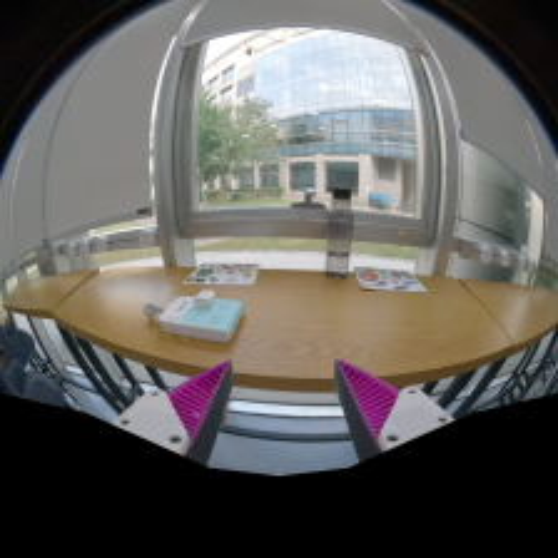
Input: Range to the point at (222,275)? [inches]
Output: About 25.0 in
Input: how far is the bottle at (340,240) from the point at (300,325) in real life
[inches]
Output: About 10.6 in
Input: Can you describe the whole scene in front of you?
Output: I'm facing a wood-topped table set by a large window, with a few items resting on it. Outside there is grass, a tree and a big building with a curved glass front. White blinds or panels cover the areas on either side of the window.
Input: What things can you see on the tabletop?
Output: I can see a white and light blue power strip with a plug in it, a tall clear bottle with a dark lid, and two colourful printed sheets.
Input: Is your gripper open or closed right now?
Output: My gripper is open, with a wide gap between its two fingers.
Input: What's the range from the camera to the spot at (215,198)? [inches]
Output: About 28.5 in
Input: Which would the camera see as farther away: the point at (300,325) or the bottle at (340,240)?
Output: The bottle
